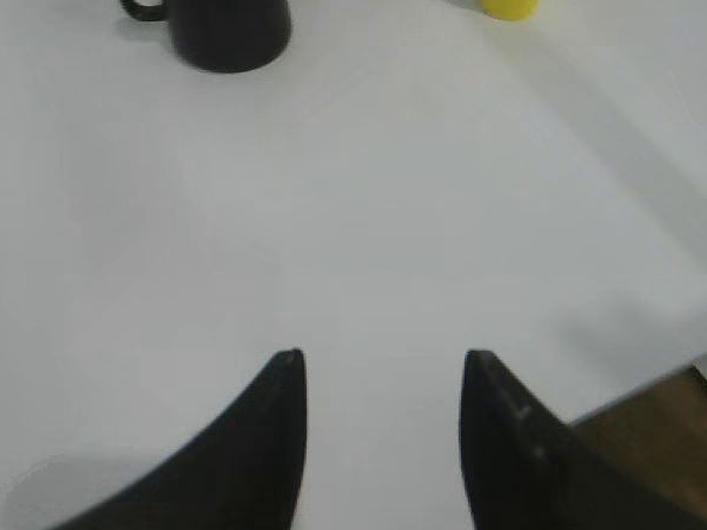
pre-approach end effector alignment for the handle near x=139, y=12 = Left: 17.1 cm and up: 7.3 cm
axial distance tip to the handle near x=139, y=12 = 35.5 cm
